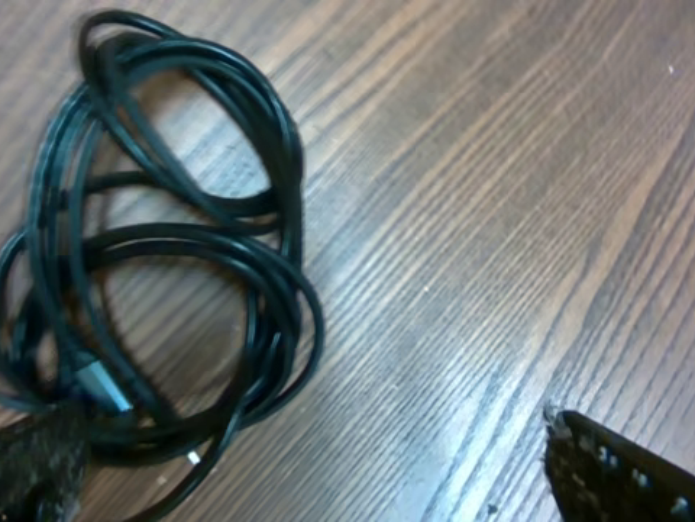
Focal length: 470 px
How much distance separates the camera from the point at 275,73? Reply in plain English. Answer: 191 mm, roughly.
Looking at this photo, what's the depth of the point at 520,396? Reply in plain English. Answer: Depth: 207 mm.
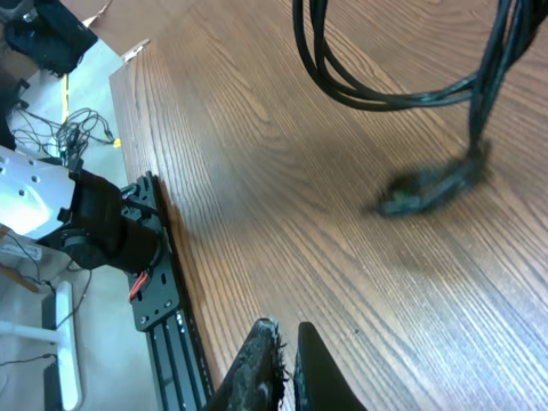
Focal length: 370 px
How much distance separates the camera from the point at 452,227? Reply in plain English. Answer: 351 mm, roughly.
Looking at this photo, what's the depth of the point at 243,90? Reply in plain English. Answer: Depth: 603 mm.
